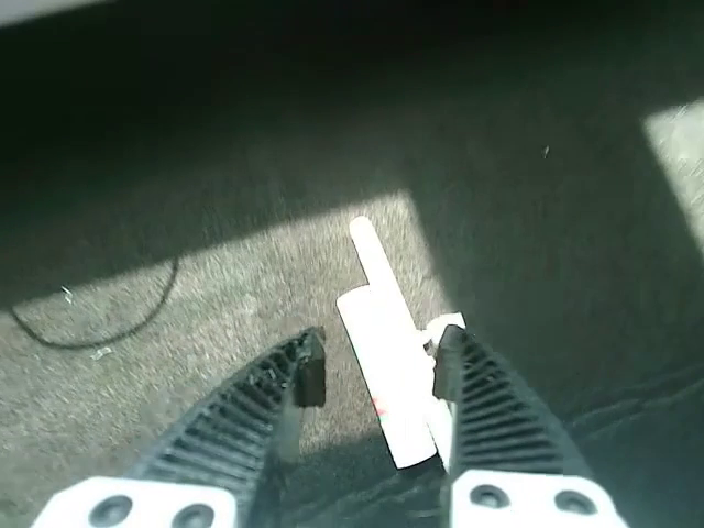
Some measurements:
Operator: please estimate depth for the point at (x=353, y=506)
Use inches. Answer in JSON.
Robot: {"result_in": 9.2}
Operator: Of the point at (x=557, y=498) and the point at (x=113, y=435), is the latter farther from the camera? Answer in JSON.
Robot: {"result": true}
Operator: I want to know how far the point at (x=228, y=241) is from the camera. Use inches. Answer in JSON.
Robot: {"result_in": 10.7}
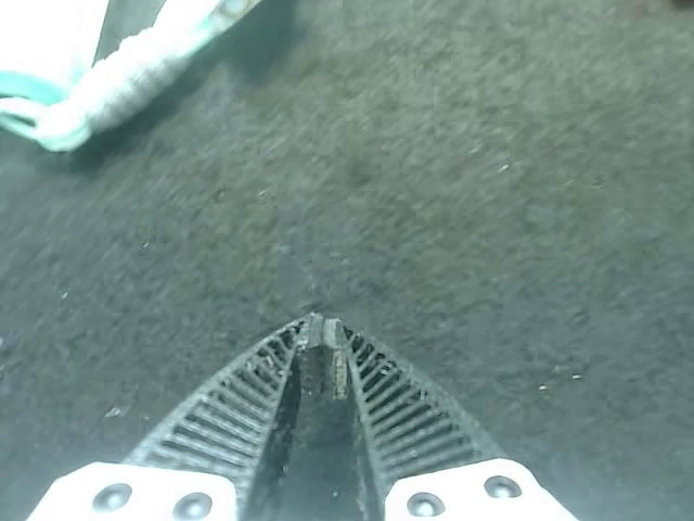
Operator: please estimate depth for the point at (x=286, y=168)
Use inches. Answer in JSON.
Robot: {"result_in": 6.5}
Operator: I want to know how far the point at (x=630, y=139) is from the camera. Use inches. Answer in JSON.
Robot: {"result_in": 5.9}
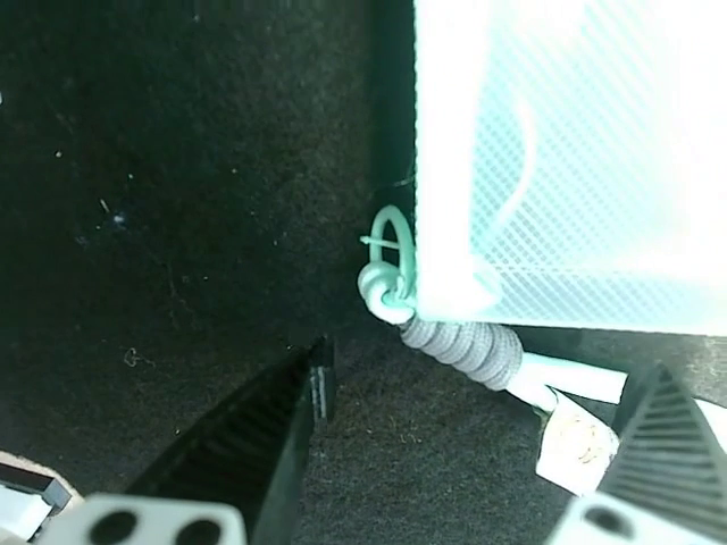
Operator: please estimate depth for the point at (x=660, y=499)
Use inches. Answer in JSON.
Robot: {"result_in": 3.1}
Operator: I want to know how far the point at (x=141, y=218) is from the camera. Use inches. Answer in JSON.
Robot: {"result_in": 5.5}
